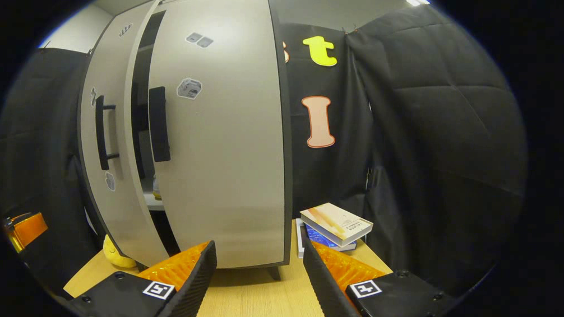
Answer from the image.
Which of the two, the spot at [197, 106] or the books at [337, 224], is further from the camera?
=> Farther: the books at [337, 224]
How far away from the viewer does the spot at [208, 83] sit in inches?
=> Looks like 10.1 inches.
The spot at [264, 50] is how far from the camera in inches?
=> Around 11.2 inches.
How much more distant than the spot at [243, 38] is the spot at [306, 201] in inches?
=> 26.6 inches behind.
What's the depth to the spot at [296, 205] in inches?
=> It's 36.2 inches away.
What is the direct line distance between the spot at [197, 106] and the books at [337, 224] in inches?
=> Roughly 24.6 inches in a straight line.
